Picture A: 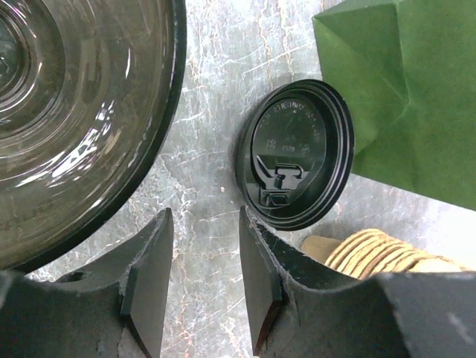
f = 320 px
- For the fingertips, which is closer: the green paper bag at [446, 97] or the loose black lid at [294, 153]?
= loose black lid
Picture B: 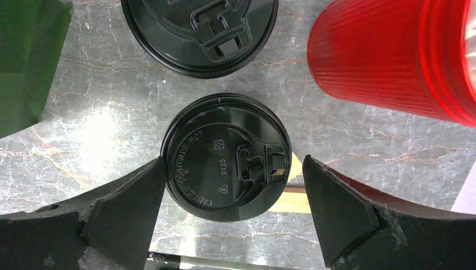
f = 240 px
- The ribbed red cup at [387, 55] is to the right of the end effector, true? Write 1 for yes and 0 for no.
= 1
